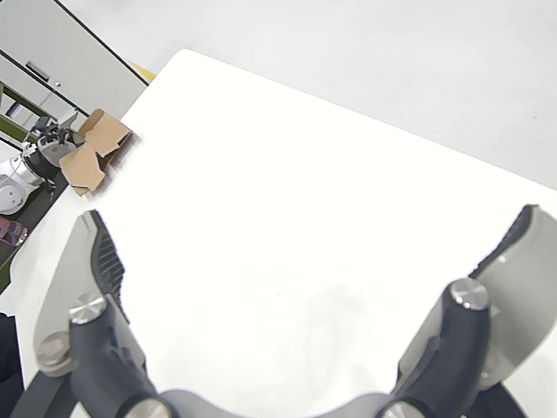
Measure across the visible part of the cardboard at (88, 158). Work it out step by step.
True size ~ 15.2 cm
Opposite edges: (72, 186), (114, 117)
Size in the image = sqrt((114 - 72)**2 + (186 - 117)**2) = 81 px
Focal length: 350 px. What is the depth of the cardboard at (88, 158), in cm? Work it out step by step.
Distance from the camera = focal length * true size / size in the image = 350 * 15.2 / 81 = 65.7 cm
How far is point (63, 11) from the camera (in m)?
1.474
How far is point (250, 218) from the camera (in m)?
0.411
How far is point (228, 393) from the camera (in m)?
0.322
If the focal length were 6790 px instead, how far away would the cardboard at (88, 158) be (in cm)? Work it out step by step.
Distance from the camera = focal length * true size / size in the image = 6790 * 15.2 / 81 = 1274.2 cm
